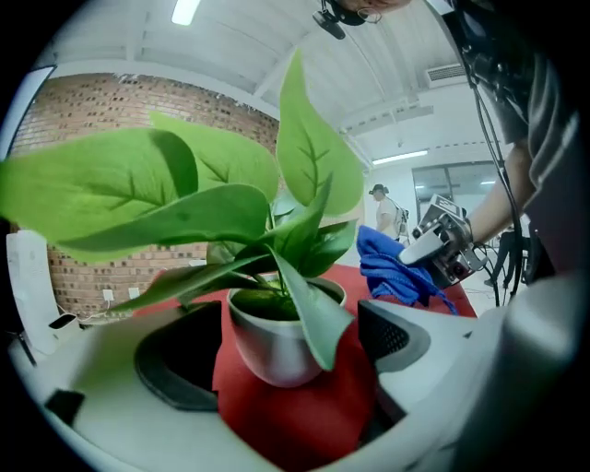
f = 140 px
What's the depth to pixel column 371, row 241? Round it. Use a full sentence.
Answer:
Pixel column 371, row 241 is at a depth of 0.22m.
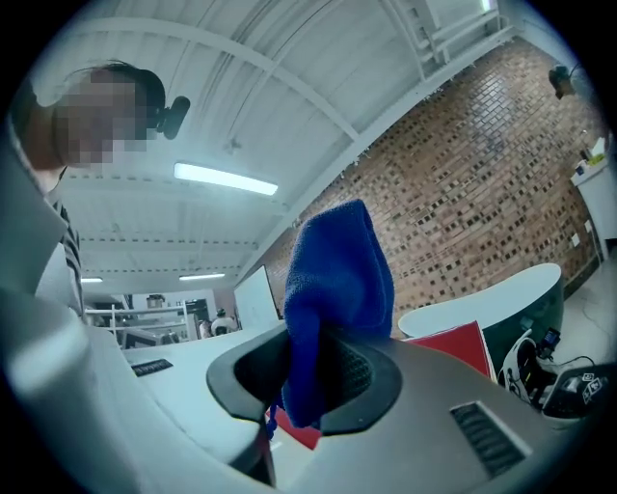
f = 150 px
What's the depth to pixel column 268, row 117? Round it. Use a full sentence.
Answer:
Pixel column 268, row 117 is at a depth of 1.51m.
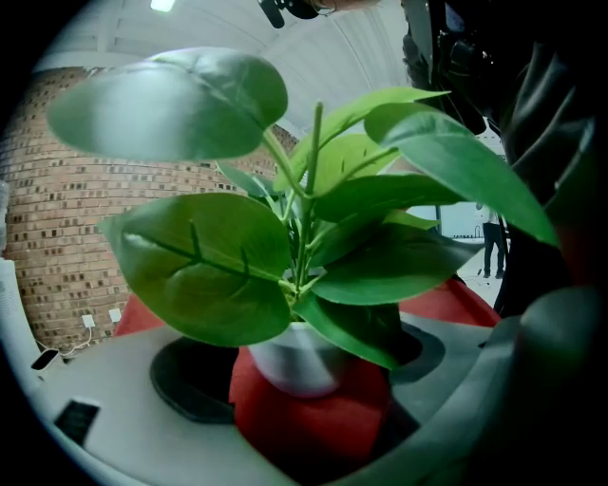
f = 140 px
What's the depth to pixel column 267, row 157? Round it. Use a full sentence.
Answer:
Pixel column 267, row 157 is at a depth of 1.88m.
